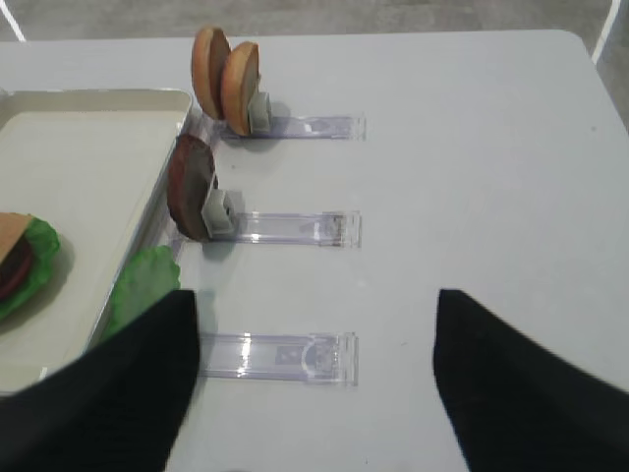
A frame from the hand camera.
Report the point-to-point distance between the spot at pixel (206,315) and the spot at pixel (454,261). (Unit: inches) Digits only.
8.5
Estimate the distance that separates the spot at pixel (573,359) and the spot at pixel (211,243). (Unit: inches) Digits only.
12.2
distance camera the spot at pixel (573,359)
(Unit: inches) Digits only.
13.9
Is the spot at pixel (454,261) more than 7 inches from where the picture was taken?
Yes.
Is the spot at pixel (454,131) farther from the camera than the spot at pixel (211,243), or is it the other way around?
spot at pixel (454,131)
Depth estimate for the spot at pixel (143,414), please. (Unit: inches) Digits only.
3.4
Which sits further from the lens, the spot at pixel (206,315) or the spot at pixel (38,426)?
spot at pixel (206,315)
